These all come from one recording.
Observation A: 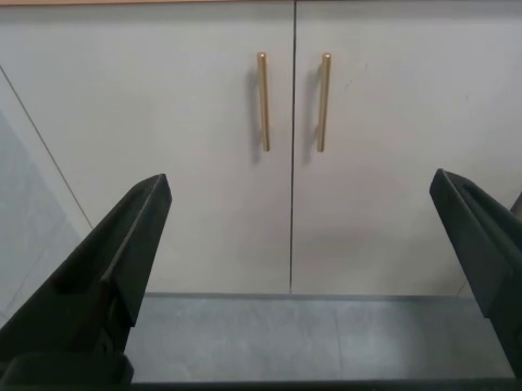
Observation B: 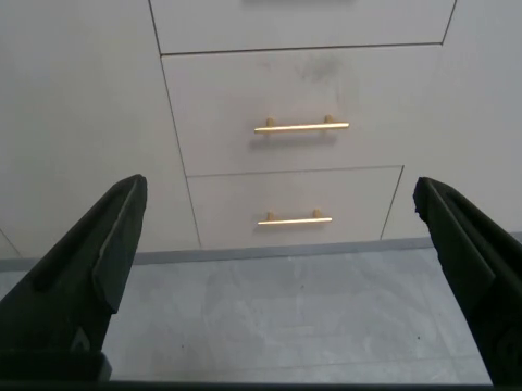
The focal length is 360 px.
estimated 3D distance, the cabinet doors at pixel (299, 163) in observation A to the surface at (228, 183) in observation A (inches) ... 5
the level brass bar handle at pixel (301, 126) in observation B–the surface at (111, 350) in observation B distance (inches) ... 23
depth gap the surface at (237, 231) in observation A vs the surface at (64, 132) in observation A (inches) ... 6
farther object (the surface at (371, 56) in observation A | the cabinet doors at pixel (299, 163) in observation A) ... cabinet doors at pixel (299, 163) in observation A
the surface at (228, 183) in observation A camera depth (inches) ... 24
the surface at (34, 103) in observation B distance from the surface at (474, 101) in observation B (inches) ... 27
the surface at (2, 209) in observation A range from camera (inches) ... 21
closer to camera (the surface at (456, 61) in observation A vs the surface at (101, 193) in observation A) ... surface at (456, 61) in observation A
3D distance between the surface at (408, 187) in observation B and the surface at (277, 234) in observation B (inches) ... 12
